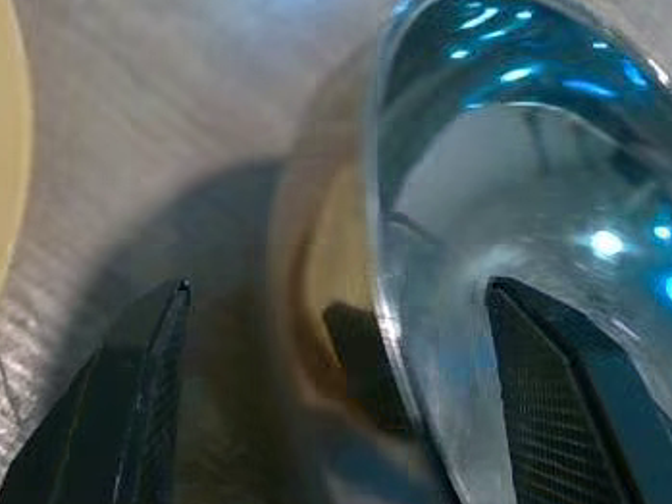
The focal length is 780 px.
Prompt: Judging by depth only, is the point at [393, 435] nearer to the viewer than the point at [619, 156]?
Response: Yes

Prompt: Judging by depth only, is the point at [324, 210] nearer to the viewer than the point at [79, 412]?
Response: No

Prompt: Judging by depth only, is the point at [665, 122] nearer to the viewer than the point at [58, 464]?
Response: No

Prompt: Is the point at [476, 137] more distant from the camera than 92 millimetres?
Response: Yes

